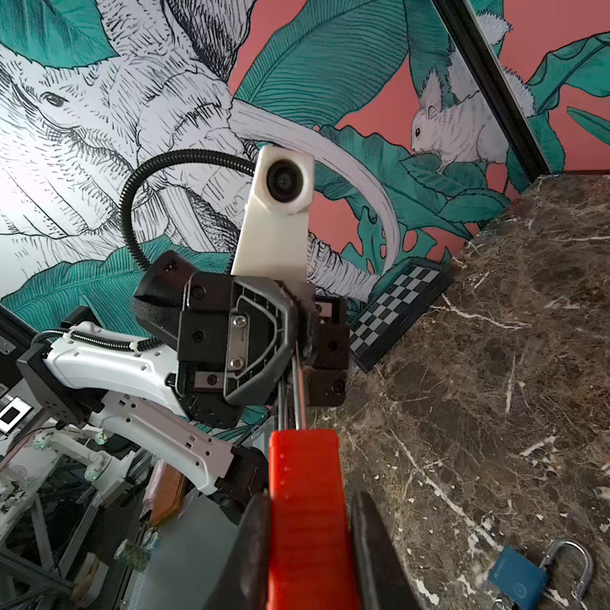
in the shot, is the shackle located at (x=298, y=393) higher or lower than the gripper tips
The shackle located at (x=298, y=393) is higher in the shot.
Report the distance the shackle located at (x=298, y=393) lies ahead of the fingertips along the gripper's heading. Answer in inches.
Estimated 1.6 in.
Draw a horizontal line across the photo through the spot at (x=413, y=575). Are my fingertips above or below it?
In the photo, the fingertips are above the spot at (x=413, y=575).
